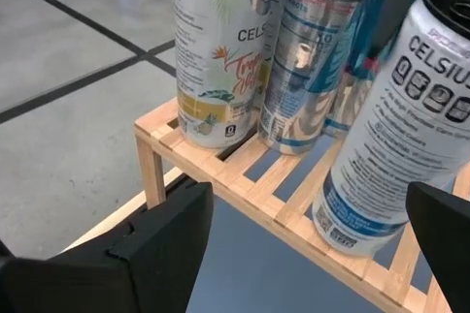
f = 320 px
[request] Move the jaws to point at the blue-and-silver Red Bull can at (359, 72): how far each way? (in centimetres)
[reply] 4.8 to the right; 2.4 up
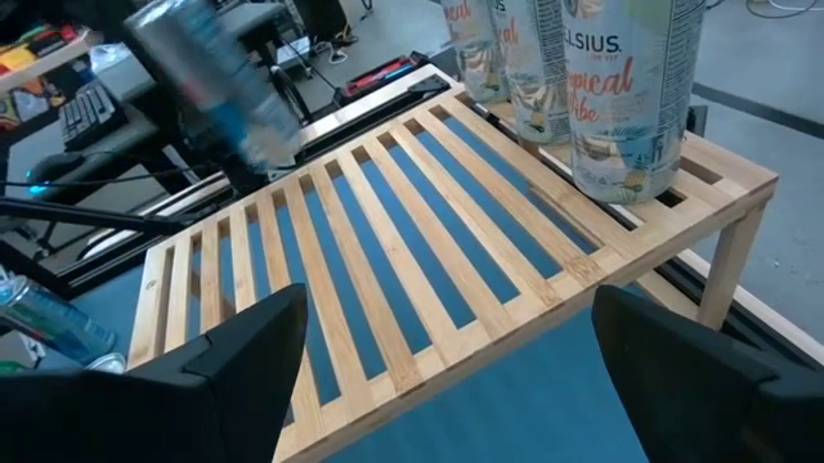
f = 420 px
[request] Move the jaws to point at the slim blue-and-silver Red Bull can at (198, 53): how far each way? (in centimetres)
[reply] 16.2 to the left; 7.3 up
